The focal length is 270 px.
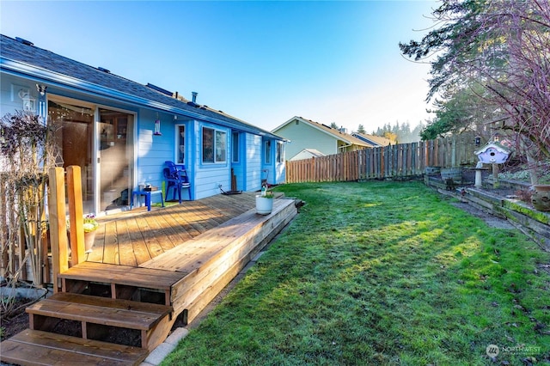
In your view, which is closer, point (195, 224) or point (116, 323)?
point (116, 323)

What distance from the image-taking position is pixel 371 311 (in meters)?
2.42

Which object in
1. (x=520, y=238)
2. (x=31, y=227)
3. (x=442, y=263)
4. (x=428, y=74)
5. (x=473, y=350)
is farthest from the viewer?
(x=428, y=74)

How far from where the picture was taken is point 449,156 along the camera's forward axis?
11.3m

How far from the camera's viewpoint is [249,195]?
26.2 ft

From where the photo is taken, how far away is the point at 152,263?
2.66 meters

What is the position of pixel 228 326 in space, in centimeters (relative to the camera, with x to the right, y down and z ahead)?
(-39, 120, 224)

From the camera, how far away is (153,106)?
203 inches

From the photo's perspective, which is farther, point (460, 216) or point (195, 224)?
point (460, 216)

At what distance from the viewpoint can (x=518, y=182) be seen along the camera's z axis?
263 inches

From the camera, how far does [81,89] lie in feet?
12.6

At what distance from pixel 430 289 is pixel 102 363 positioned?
116 inches

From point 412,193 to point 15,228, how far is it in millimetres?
9425

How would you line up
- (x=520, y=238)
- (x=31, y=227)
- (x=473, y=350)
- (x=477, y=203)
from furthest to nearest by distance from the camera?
(x=477, y=203), (x=520, y=238), (x=31, y=227), (x=473, y=350)

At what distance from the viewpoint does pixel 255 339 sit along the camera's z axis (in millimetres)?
2053

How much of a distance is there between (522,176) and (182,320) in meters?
9.97

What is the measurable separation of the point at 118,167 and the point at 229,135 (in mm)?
3743

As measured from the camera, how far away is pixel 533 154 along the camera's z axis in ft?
9.70

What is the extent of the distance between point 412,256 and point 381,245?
516mm

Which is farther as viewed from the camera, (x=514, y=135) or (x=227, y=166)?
(x=227, y=166)

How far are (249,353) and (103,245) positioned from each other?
2.33 metres

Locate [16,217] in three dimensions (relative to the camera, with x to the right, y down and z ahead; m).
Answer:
(-2.54, 0.34, 2.63)

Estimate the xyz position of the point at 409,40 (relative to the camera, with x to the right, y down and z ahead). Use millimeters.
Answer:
(4773, -5048, 9500)
